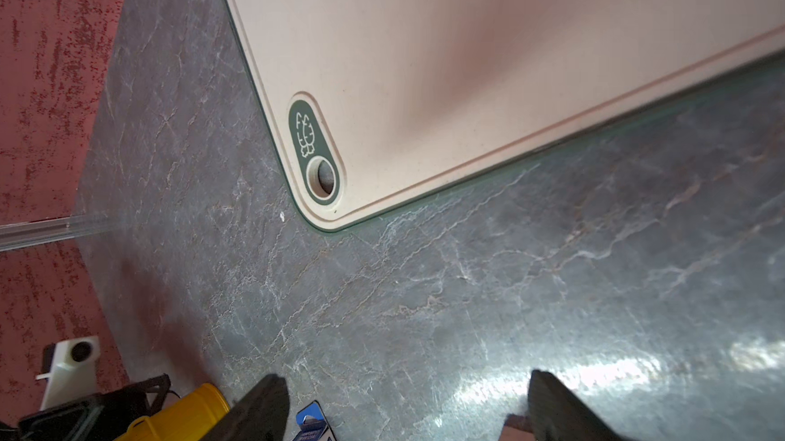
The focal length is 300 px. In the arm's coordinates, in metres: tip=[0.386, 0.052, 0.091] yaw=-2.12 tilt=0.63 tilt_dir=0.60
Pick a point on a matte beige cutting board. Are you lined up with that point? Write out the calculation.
Matte beige cutting board: pixel (425, 66)
Spot straight below the gripper: (490, 293)
Error right in the picture ≈ -0.040 m
Error up in the picture ≈ 0.109 m
Picture right, in the arm's axes = (cos(yaw), sin(yaw)) = (cos(-2.12), sin(-2.12)) = (-0.522, -0.853)
Picture up, in the arm's axes = (-sin(yaw), cos(yaw)) = (0.853, -0.522)
Move = error right * picture right + error up * picture up = -0.040 * (-0.522, -0.853) + 0.109 * (0.853, -0.522) = (0.114, -0.023) m
Goal = tip + move = (0.386, 0.052) + (0.114, -0.023) = (0.500, 0.029) m
Distance to move = sqrt(0.114^2 + (-0.023)^2) = 0.116 m
Lined up (within 0.02 m)? 0.116 >= 0.02, so no
